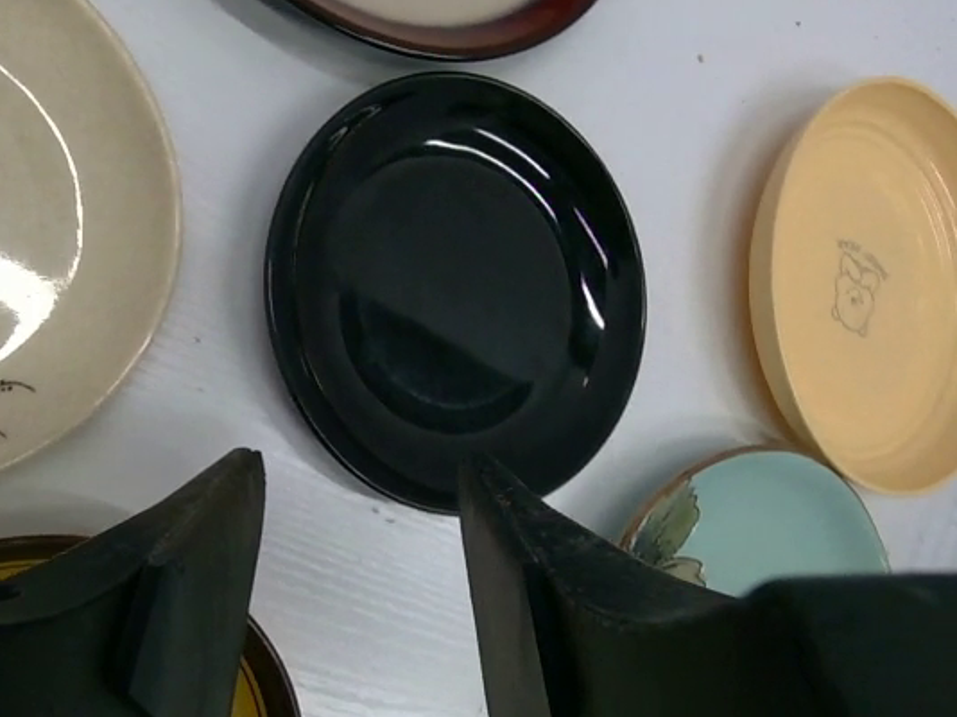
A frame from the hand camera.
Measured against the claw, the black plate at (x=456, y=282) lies right.
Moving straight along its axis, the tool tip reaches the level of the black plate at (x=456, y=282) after 4.1 inches.
